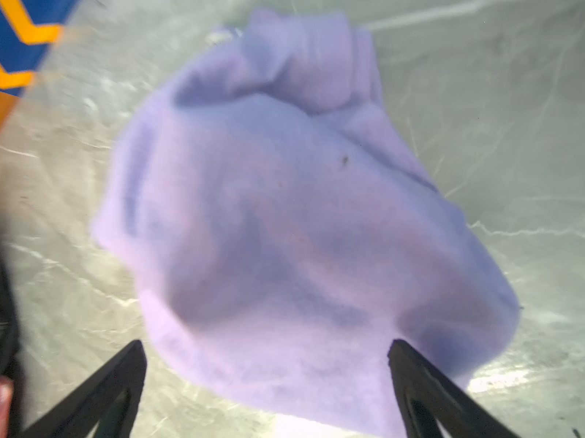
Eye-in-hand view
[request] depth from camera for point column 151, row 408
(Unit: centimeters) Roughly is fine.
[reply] 23
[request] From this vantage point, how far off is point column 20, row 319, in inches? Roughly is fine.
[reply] 12
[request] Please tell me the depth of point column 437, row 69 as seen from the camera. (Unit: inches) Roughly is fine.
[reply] 6
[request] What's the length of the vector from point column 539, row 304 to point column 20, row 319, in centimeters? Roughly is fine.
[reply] 54
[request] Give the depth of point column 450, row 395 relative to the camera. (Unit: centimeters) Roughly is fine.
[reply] 7
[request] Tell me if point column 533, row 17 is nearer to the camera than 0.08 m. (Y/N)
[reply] N
